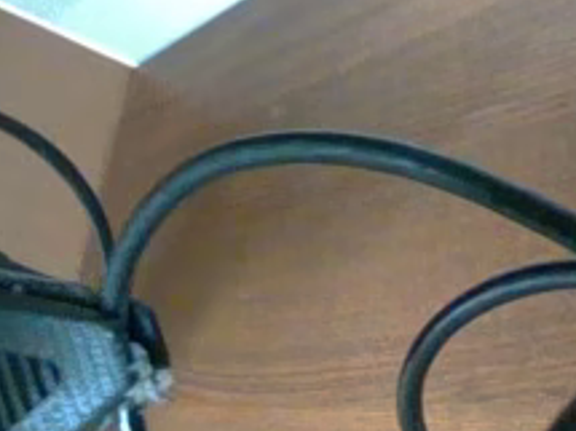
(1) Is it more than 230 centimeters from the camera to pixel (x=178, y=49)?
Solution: Nope.
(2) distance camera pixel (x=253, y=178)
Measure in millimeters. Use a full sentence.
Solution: In this image, the depth of pixel (x=253, y=178) is roughly 787 millimeters.
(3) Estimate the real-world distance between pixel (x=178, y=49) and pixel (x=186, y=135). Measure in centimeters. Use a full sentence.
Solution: The distance from pixel (x=178, y=49) to pixel (x=186, y=135) is 14.8 centimeters.
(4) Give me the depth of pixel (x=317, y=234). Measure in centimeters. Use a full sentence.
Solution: In camera coordinates, pixel (x=317, y=234) has a depth of 67.2 centimeters.
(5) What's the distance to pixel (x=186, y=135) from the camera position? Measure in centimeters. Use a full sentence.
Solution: The estimated depth of pixel (x=186, y=135) from the camera is 93.4 centimeters.
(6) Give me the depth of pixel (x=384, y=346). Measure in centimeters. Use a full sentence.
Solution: Relative to the camera, pixel (x=384, y=346) sits at a depth of 56.2 centimeters.
